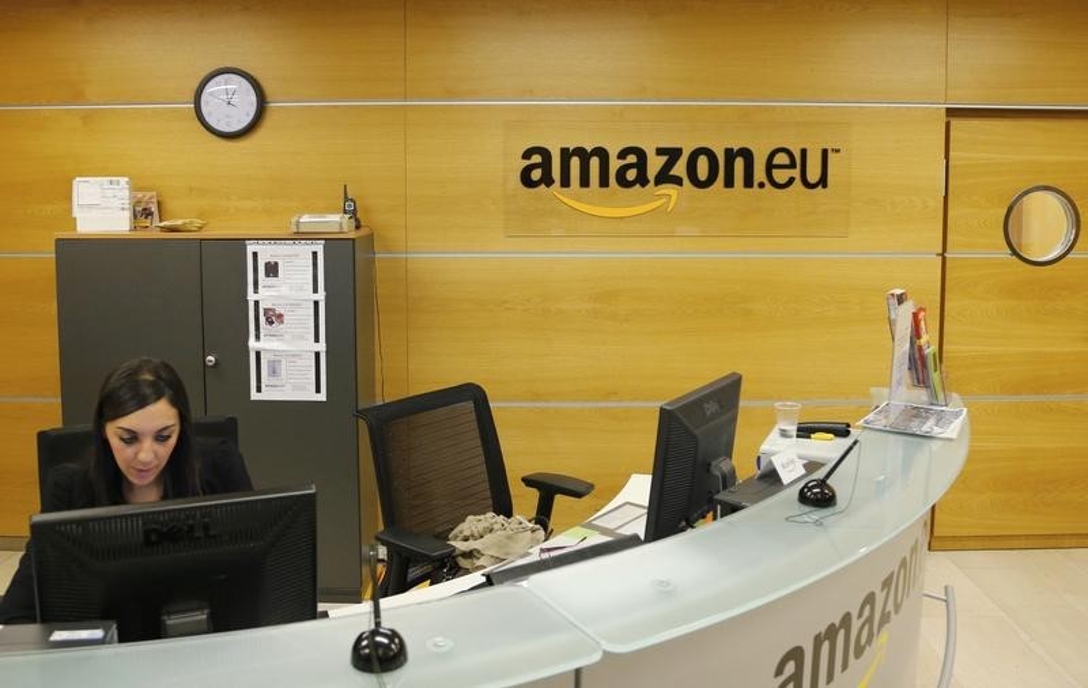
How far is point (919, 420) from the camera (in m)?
3.109
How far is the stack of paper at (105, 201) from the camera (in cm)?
452.3
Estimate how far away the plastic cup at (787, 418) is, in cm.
328.3
